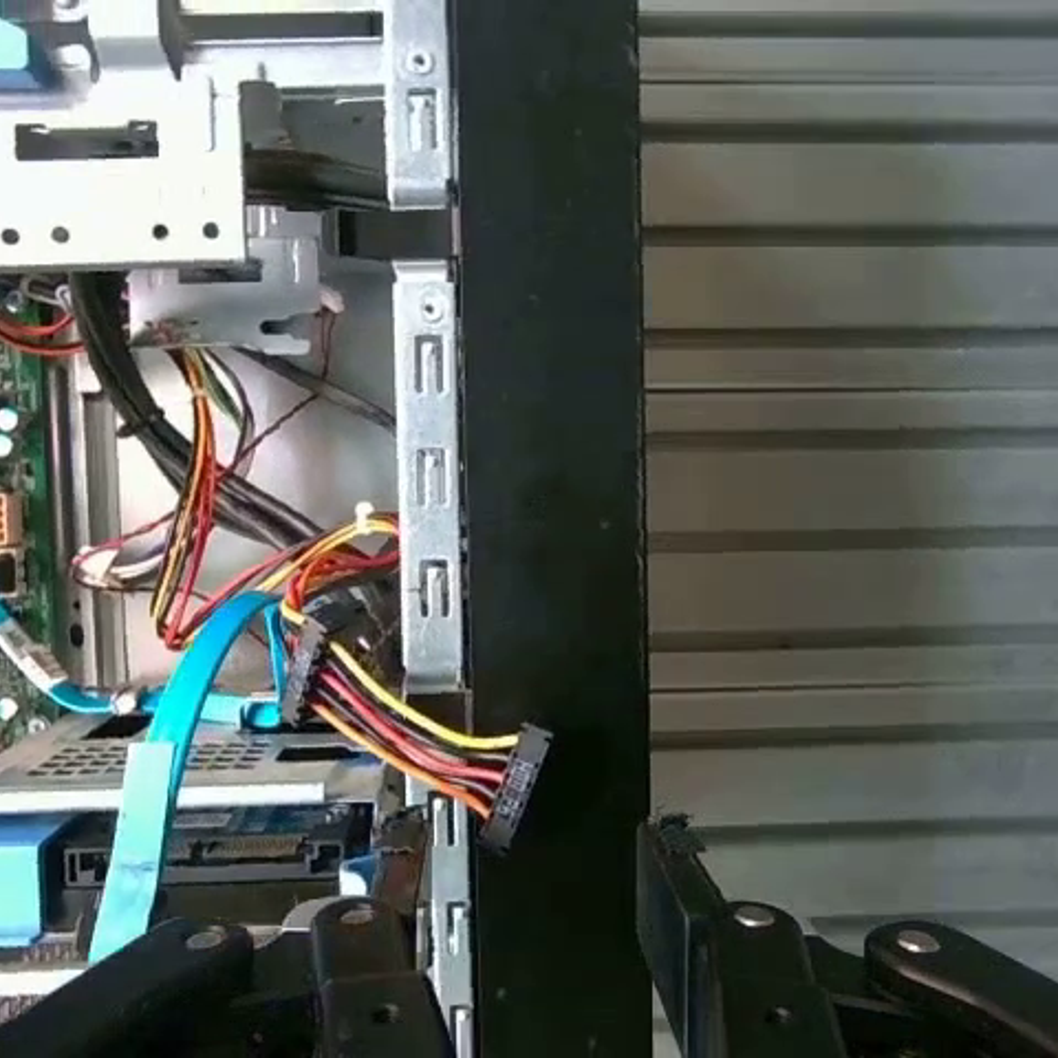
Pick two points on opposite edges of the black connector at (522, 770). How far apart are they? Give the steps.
Physical size ≈ 2.4 cm
Endpoints: (491, 850), (540, 727)
Apparent size = √((540 − 491)² + (850 − 727)²) = 132 px
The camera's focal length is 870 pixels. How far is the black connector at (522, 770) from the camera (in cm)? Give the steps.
Depth = focal length × physical size / apparent size = 870 × 2.4 / 132 = 15.8 cm
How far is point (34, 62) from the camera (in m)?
0.166
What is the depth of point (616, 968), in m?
0.174
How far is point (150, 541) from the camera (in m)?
0.327
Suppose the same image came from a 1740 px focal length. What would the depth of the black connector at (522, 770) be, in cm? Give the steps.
Depth = focal length × physical size / apparent size = 1740 × 2.4 / 132 = 31.6 cm
